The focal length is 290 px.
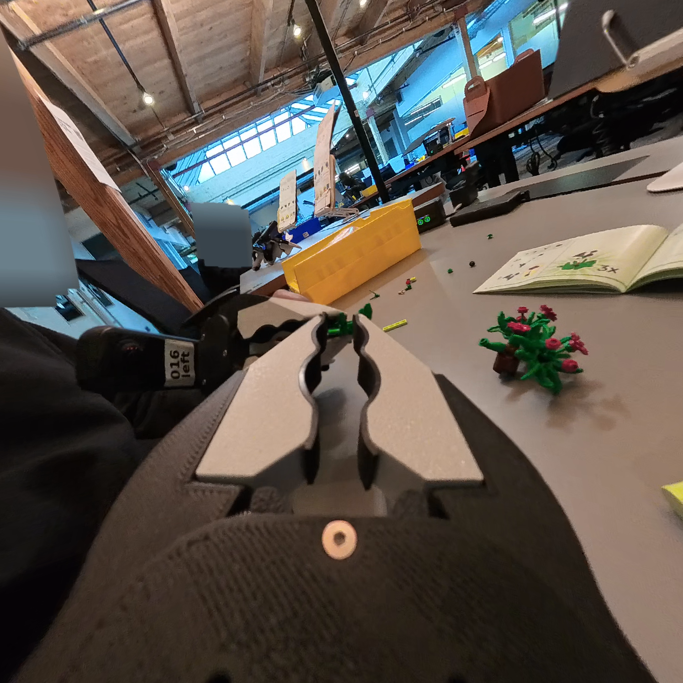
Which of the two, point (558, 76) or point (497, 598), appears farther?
point (558, 76)

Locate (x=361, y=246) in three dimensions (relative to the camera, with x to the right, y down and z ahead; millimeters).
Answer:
(40, -190, 574)

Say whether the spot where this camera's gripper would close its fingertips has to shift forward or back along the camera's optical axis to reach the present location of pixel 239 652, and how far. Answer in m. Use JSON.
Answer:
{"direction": "back", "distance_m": 0.114}

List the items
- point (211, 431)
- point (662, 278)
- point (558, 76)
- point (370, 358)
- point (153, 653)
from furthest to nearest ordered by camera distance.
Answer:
point (558, 76) > point (662, 278) > point (370, 358) > point (211, 431) > point (153, 653)

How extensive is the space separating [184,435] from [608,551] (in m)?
0.166

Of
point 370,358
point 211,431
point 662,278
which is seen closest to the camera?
point 211,431

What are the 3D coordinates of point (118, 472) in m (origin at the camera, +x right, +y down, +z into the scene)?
(-0.166, 0.098, 0.214)

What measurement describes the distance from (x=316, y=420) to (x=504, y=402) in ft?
0.561

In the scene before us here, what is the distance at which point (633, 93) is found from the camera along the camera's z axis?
4.317 feet

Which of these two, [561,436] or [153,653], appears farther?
[561,436]

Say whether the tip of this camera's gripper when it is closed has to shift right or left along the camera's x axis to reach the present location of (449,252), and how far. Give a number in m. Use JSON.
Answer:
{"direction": "right", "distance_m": 0.195}

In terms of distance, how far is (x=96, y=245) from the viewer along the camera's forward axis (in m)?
4.929

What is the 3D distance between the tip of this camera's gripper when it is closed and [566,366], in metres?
0.135

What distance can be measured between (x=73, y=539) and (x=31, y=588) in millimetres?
25

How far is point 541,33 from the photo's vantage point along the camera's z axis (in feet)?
15.779

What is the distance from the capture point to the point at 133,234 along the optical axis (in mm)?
1650

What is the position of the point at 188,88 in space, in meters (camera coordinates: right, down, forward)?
(-2.174, -3.602, 4.078)

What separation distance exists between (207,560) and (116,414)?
0.279 m

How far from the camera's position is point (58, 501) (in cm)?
17.3

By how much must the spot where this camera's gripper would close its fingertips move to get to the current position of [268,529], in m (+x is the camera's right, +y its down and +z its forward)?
(-0.013, 0.048, -0.102)

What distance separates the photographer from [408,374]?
93 millimetres

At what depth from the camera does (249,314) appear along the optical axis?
218 millimetres

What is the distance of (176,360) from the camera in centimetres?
23.7

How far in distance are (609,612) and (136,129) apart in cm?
668.7

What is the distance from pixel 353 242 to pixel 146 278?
167.7 centimetres

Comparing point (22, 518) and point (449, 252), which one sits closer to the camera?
point (22, 518)

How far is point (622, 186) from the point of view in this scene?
401mm
